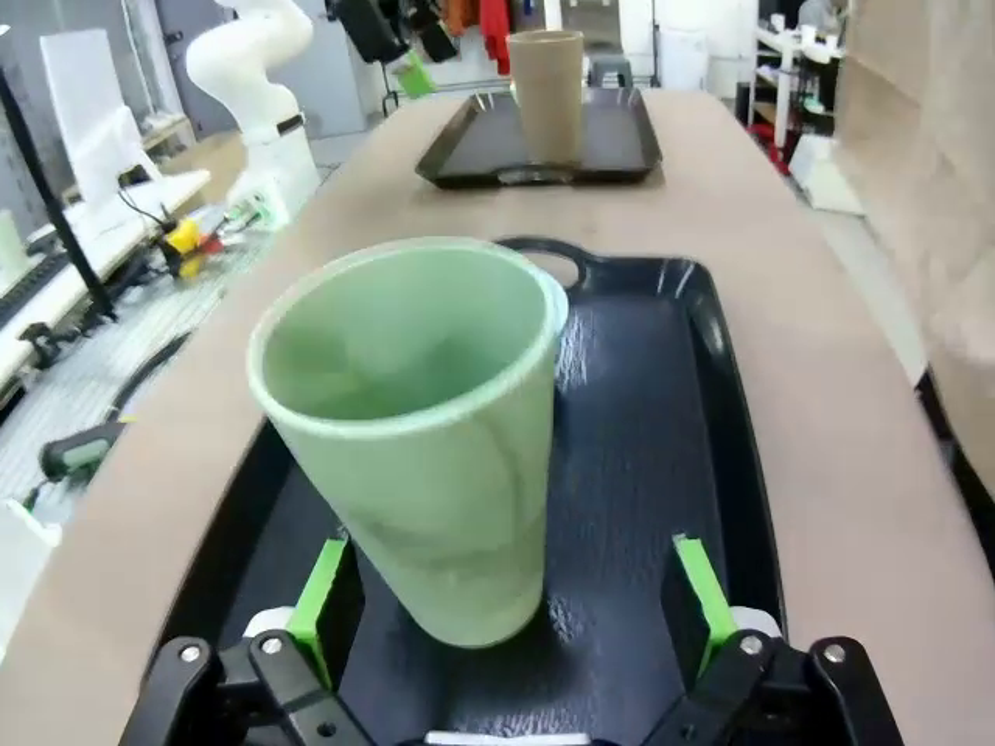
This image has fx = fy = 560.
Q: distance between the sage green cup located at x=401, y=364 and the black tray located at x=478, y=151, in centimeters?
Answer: About 60.0 centimeters, straight-line.
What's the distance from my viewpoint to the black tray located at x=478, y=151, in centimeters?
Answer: Estimated at 71.6 centimeters.
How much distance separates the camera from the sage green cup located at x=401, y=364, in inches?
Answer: I'd say 7.9 inches.
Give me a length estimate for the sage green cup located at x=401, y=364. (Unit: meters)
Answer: Maybe 0.119 meters.
